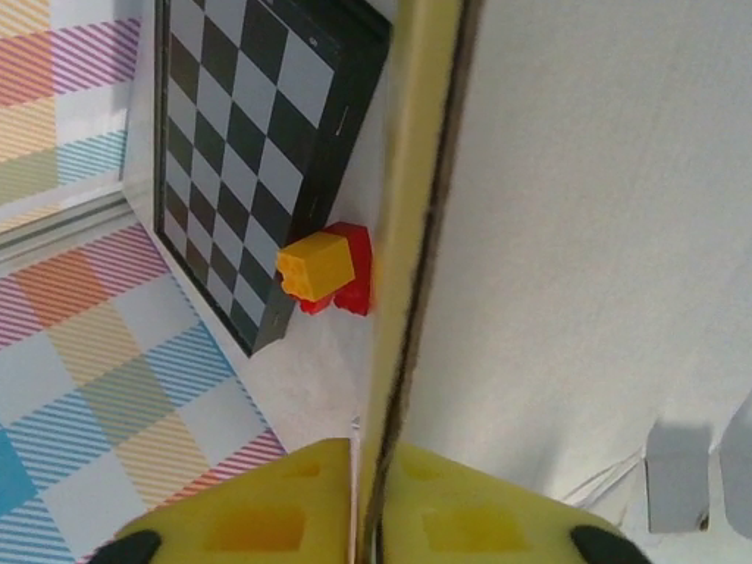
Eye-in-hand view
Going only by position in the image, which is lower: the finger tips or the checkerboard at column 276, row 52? The finger tips.
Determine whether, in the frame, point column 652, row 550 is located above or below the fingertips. Below.
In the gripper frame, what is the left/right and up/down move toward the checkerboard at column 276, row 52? Left: 47 mm / up: 29 mm.
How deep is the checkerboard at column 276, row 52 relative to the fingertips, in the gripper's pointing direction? About 283 mm.
